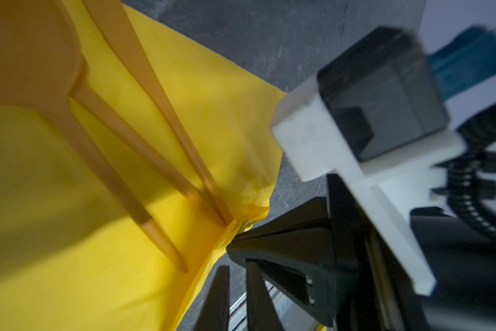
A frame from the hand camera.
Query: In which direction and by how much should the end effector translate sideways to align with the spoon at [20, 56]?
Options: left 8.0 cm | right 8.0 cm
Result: left 8.0 cm
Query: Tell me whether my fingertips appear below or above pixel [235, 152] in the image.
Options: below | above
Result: below
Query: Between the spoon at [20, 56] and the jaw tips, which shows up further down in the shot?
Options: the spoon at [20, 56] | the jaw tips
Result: the jaw tips
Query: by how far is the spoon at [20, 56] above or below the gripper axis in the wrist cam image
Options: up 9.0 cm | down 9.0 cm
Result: up 9.0 cm
